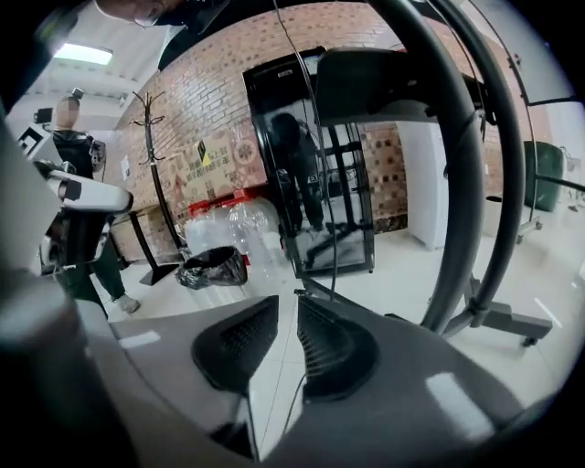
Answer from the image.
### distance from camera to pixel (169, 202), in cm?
107.4 cm.

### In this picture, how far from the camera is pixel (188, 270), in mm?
Estimated at 351 mm.

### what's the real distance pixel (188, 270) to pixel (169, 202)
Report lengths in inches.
It's about 47.4 in.

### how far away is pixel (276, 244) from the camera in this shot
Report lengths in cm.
I'd say 59.6 cm.

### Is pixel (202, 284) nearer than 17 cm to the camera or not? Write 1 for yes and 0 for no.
0

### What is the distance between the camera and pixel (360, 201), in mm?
Looks like 477 mm.

